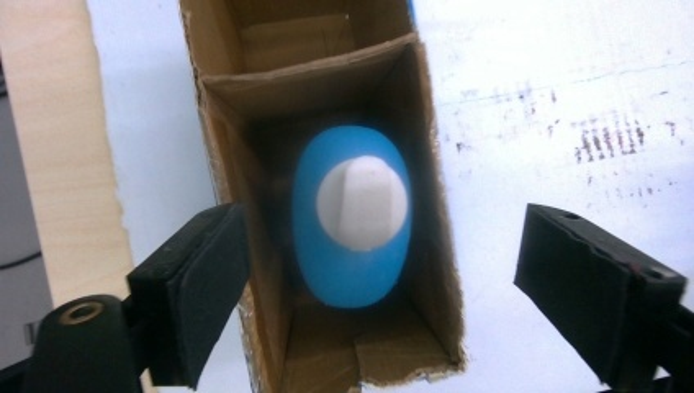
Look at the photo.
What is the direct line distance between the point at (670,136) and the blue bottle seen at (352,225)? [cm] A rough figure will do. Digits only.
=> 38
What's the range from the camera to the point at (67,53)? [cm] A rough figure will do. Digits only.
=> 31
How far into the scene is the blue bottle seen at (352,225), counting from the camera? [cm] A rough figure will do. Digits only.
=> 13
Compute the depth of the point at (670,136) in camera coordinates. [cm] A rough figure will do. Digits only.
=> 34
